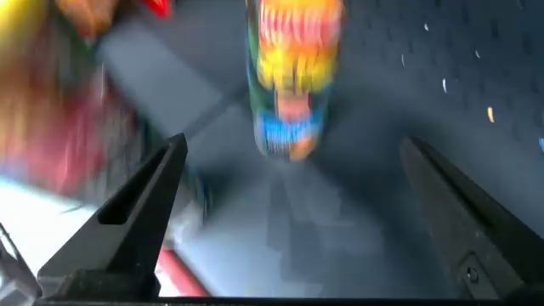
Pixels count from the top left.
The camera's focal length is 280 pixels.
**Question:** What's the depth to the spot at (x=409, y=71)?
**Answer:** About 29.5cm

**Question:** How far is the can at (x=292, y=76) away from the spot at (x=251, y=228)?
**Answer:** About 13.6cm

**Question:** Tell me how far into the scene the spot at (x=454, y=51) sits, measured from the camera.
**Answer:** About 25.3cm

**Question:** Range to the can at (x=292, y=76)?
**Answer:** About 16.0cm

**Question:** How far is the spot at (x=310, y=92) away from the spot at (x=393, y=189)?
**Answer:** About 13.3cm

